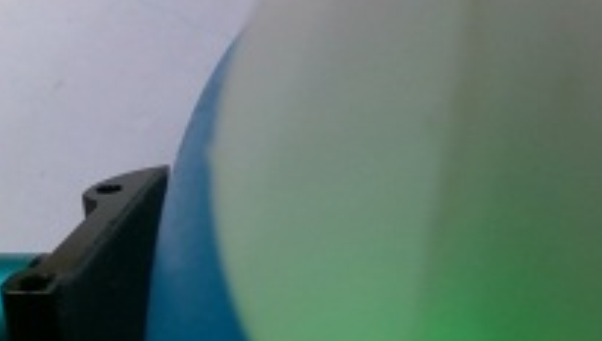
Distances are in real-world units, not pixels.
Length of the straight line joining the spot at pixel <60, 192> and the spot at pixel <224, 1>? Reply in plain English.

Close to 94 mm.

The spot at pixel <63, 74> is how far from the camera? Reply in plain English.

That's 242 mm.

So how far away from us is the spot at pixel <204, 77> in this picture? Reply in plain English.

The spot at pixel <204, 77> sits about 240 mm away.

